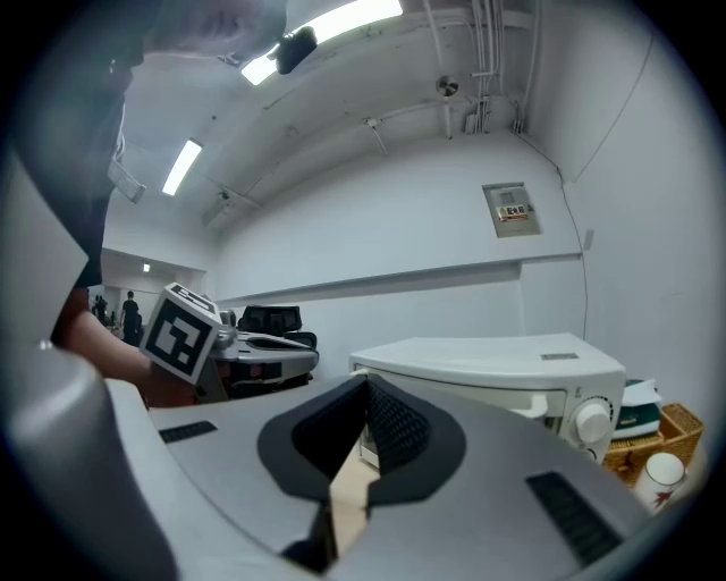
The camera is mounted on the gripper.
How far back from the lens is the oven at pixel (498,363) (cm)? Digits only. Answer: 19
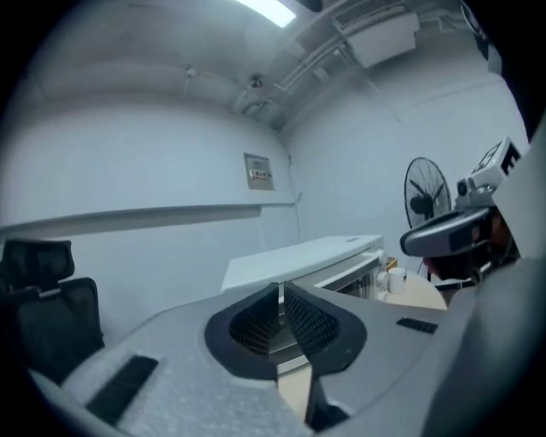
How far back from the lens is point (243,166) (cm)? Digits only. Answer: 164
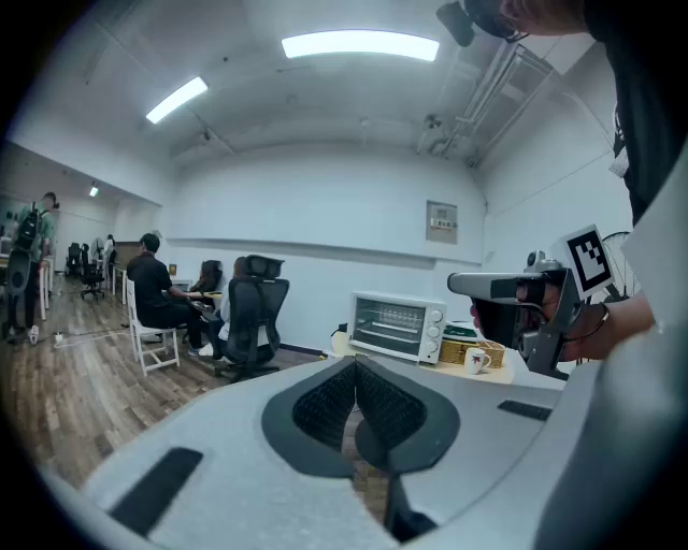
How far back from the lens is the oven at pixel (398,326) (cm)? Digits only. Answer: 77
